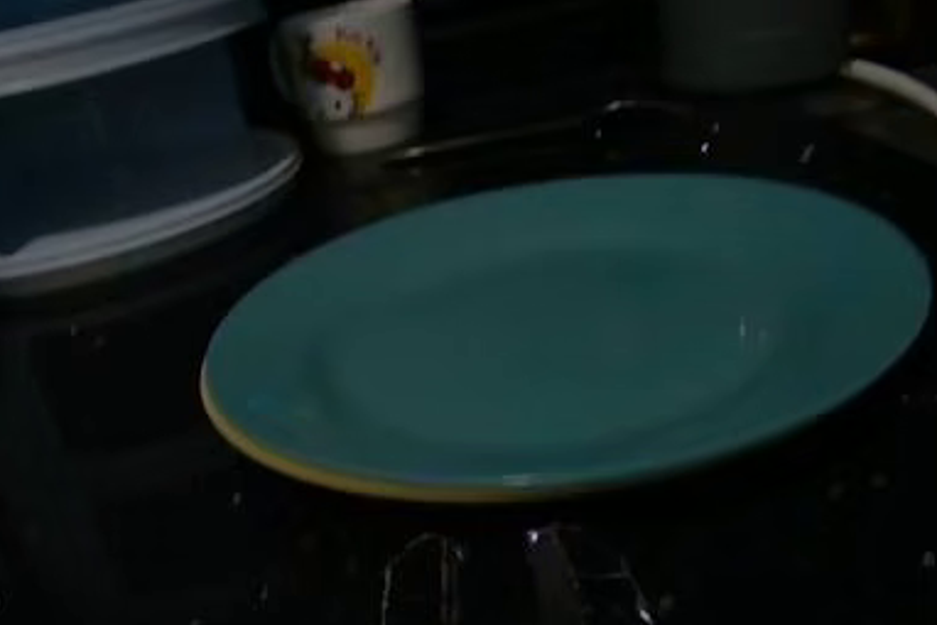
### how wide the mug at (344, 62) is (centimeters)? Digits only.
8.6

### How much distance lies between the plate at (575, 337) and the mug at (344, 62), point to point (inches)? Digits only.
13.1

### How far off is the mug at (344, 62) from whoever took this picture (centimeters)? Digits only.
59.1

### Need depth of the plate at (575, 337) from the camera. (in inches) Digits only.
12.8

